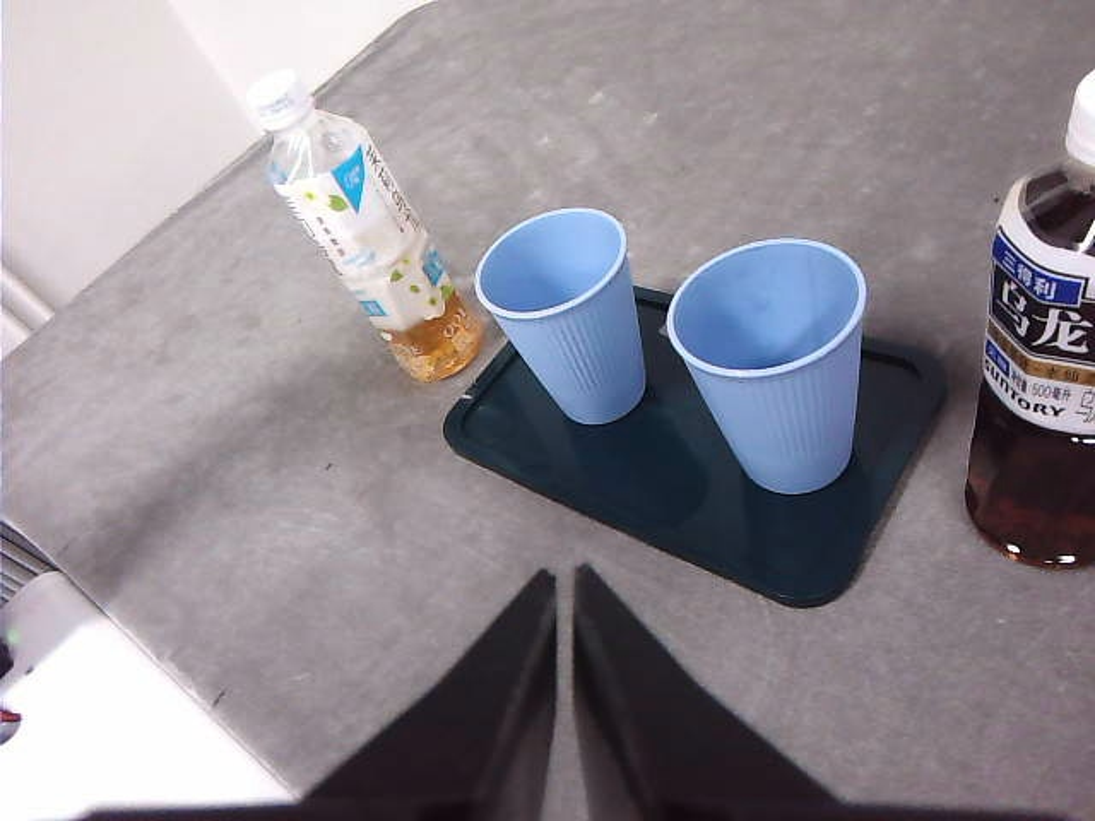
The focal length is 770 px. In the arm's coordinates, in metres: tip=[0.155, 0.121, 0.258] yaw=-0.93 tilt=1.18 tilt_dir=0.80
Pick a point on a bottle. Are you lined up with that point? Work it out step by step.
Bottle: pixel (332, 178)
Where the gripper would land if it went straight down: below the image
Error right in the image ≈ -0.154 m
Error up in the image ≈ 0.318 m
Image right, in the arm's axes = (cos(yaw), sin(yaw)) = (cos(-0.93), sin(-0.93)) = (0.598, -0.802)
Image up, in the arm's axes = (-sin(yaw), cos(yaw)) = (0.802, 0.598)
Move = error right * image right + error up * image up = -0.154 * (0.598, -0.802) + 0.318 * (0.802, 0.598) = (0.163, 0.314) m
New position = tip + move = (0.155, 0.121) + (0.163, 0.314) = (0.318, 0.435) m
Length of the move = sqrt(0.163^2 + 0.314^2) = 0.354 m
Lined up (within 0.02 m)? 0.354 >= 0.02, so no
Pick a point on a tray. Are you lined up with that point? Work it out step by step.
Tray: pixel (656, 474)
Where the gripper would land if it went straight down: below the image
Error right in the image ≈ -0.030 m
Error up in the image ≈ 0.209 m
Image right, in the arm's axes = (cos(yaw), sin(yaw)) = (cos(-0.93), sin(-0.93)) = (0.598, -0.802)
Image up, in the arm's axes = (-sin(yaw), cos(yaw)) = (0.802, 0.598)
Move = error right * image right + error up * image up = -0.030 * (0.598, -0.802) + 0.209 * (0.802, 0.598) = (0.150, 0.149) m
New position = tip + move = (0.155, 0.121) + (0.150, 0.149) = (0.305, 0.270) m
Length of the move = sqrt(0.150^2 + 0.149^2) = 0.211 m
Lined up (within 0.02 m)? 0.211 >= 0.02, so no
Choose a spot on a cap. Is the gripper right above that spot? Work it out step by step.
Cap: pixel (279, 98)
Where the gripper would land if it went straight down: below the image
Error right in the image ≈ -0.161 m
Error up in the image ≈ 0.330 m
Image right, in the arm's axes = (cos(yaw), sin(yaw)) = (cos(-0.93), sin(-0.93)) = (0.598, -0.802)
Image up, in the arm's axes = (-sin(yaw), cos(yaw)) = (0.802, 0.598)
Move = error right * image right + error up * image up = -0.161 * (0.598, -0.802) + 0.330 * (0.802, 0.598) = (0.168, 0.326) m
New position = tip + move = (0.155, 0.121) + (0.168, 0.326) = (0.323, 0.447) m
Length of the move = sqrt(0.168^2 + 0.326^2) = 0.367 m
Lined up (within 0.02 m)? 0.367 >= 0.02, so no
